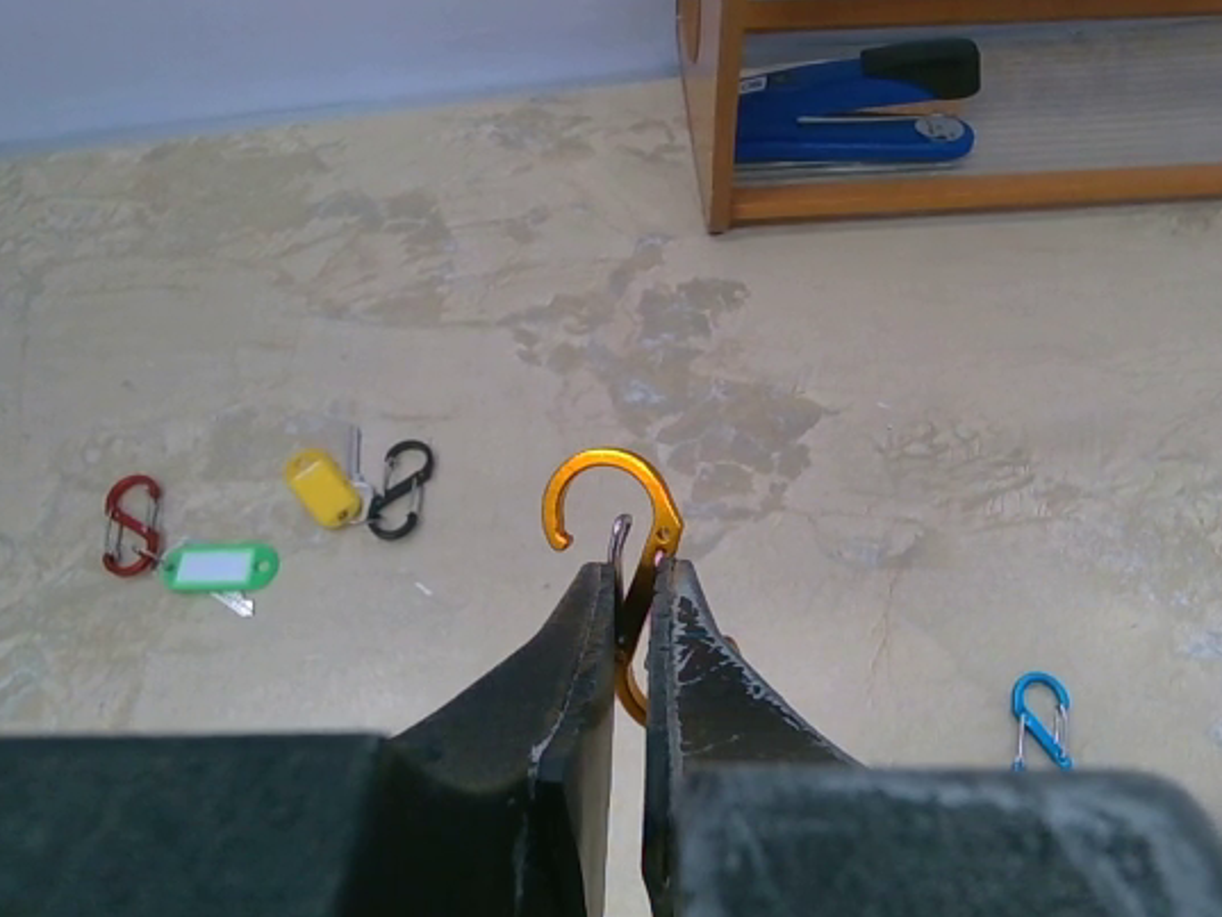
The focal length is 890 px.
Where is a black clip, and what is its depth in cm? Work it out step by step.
Pixel: (413, 483)
Opposite edges: (384, 540), (417, 442)
Size in pixels = √((417 - 384)² + (540 - 442)²) = 103 px
Actual size ≈ 5.0 cm
Distance = focal length × actual size / size in pixels = 890 × 5.0 / 103 = 43.2 cm
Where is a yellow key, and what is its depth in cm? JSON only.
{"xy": [317, 481], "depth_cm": 40.9}
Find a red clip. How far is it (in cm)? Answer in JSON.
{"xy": [144, 556], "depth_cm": 38.9}
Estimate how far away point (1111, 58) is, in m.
0.591
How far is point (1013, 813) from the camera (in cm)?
3.1
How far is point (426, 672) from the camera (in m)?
0.369
